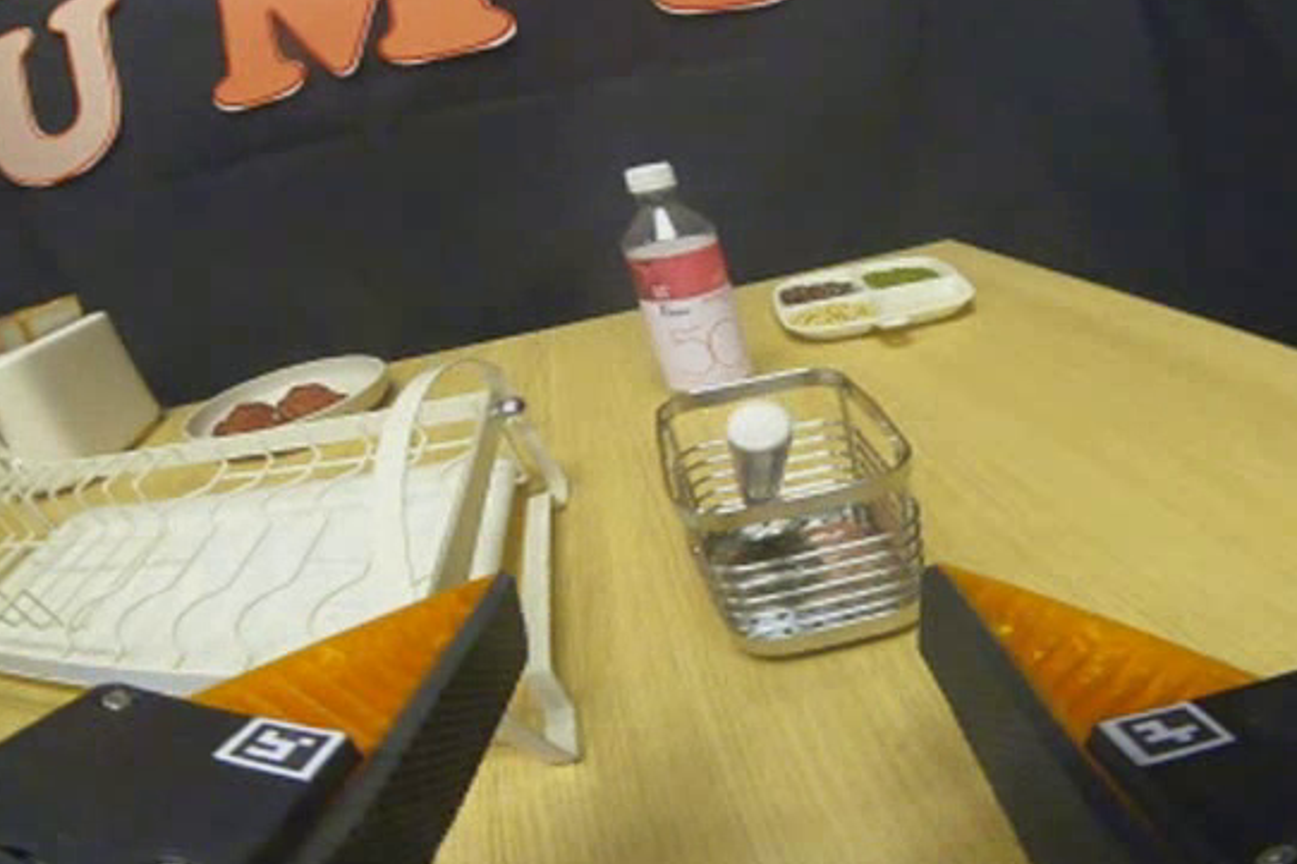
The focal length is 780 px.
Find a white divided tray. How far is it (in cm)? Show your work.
Pixel: (874, 295)
Edge pixels: (773, 311), (970, 284)
Size in pixels = sqrt((970 - 773)^2 + (311 - 284)^2) = 199 px
Physical size: about 15.6 cm
Distance = focal length * physical size / size in pixels = 780 * 15.6 / 199 = 61.1 cm
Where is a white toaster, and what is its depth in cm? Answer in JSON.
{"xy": [46, 391], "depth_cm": 51.9}
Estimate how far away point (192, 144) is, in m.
0.717
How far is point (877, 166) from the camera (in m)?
0.797
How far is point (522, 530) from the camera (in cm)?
36.7
